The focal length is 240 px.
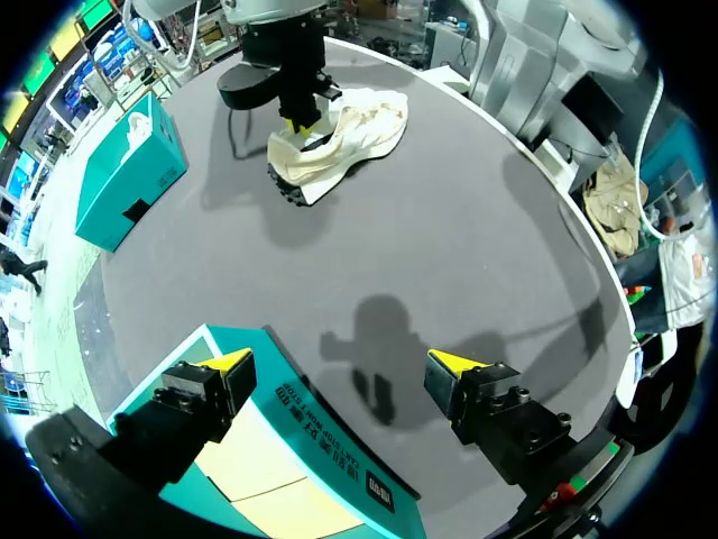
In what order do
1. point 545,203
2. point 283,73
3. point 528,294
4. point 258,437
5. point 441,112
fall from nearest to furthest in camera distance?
point 283,73, point 258,437, point 528,294, point 545,203, point 441,112

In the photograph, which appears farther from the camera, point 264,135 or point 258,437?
point 264,135

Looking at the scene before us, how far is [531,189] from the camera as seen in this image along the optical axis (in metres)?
0.356

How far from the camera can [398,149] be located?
1.252ft

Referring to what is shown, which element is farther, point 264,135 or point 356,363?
point 264,135

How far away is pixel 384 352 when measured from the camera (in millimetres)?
298

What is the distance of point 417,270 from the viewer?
324 millimetres

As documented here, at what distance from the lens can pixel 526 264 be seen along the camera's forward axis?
317mm

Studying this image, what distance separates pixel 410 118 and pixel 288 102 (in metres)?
0.286

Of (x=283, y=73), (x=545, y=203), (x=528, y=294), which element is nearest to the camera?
(x=283, y=73)

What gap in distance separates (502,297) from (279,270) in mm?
335

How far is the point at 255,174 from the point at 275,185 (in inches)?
2.18

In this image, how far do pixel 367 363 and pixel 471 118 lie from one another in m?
0.541

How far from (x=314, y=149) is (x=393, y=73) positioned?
16.75 inches

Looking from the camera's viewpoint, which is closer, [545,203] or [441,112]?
[545,203]

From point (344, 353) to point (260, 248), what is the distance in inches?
7.75

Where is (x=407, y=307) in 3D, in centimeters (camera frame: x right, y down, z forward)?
(7.5, 5.1, 31.2)

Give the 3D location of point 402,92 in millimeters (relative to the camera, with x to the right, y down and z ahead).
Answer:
(118, -411, 433)

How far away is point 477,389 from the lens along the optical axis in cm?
6.6

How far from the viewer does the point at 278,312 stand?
0.317 m

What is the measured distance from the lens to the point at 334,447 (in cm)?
20.8

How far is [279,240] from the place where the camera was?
0.345 m

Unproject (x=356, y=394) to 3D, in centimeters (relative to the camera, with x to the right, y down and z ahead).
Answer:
(0.6, 16.7, 28.4)
